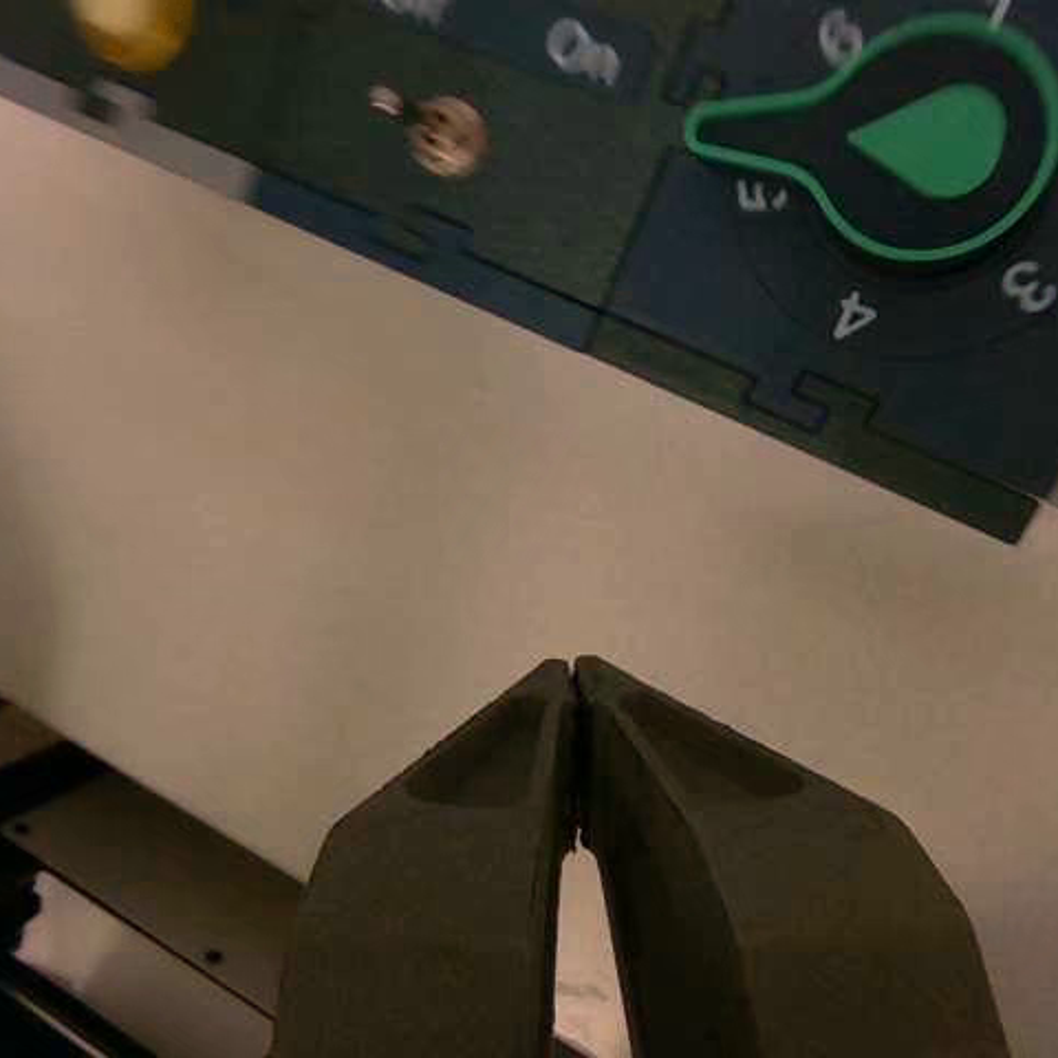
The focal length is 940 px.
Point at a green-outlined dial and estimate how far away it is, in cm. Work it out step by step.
Location: (920, 142)
Edges: (853, 62), (933, 262)
Size in the image = √((933 - 853)² + (262 - 62)²) = 215 px
Actual size ≈ 4.3 cm
Distance = focal length · actual size / size in the image = 940 · 4.3 / 215 = 18.8 cm
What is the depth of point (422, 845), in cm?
8.0
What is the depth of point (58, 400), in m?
0.386
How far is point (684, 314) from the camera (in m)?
0.208
